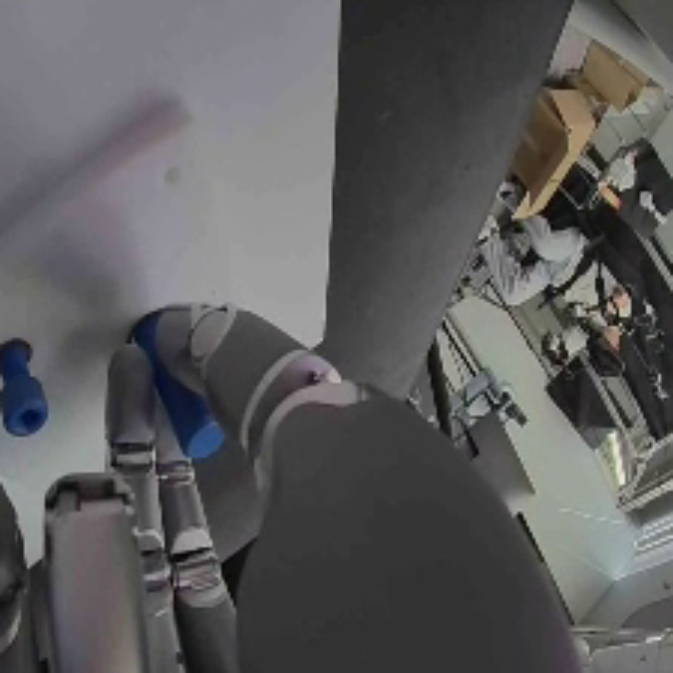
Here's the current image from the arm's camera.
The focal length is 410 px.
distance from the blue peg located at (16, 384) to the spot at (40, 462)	6 centimetres
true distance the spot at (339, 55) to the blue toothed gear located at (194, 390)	no blue toothed gear visible
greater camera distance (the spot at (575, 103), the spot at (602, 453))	the spot at (602, 453)
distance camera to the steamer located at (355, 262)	not in view
